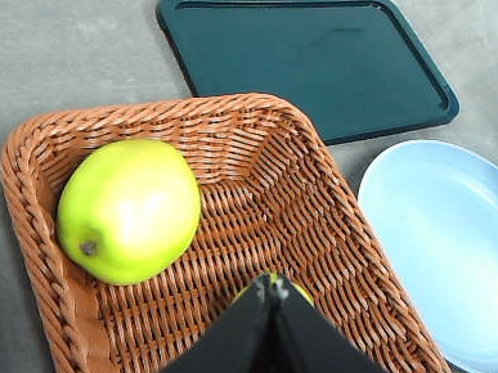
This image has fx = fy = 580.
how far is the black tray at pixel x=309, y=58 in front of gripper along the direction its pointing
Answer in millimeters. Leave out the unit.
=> 418
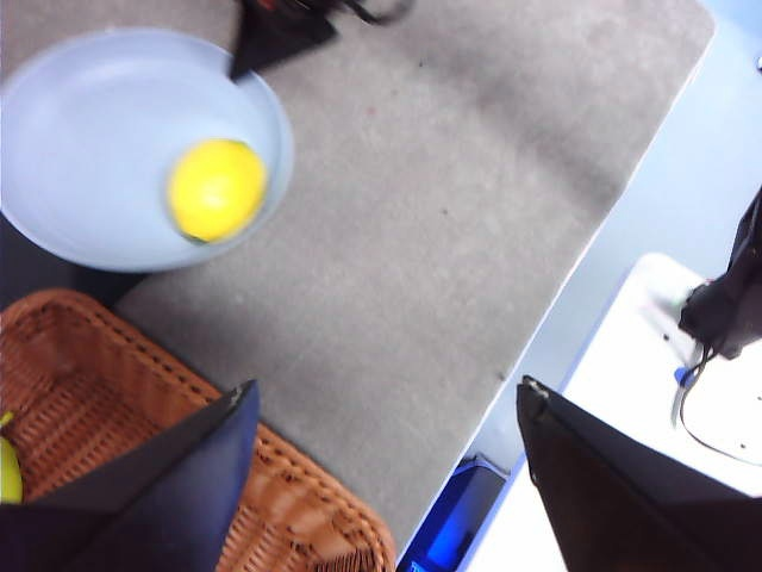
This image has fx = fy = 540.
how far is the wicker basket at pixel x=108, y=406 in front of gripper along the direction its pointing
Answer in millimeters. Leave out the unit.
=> 211
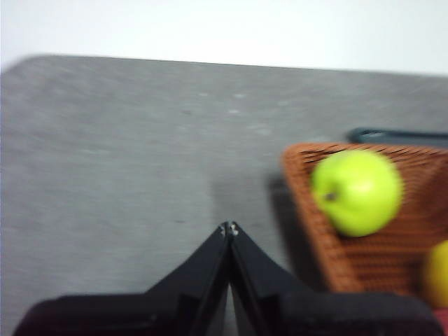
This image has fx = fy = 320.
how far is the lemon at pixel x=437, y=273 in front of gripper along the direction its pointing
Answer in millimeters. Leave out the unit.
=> 69
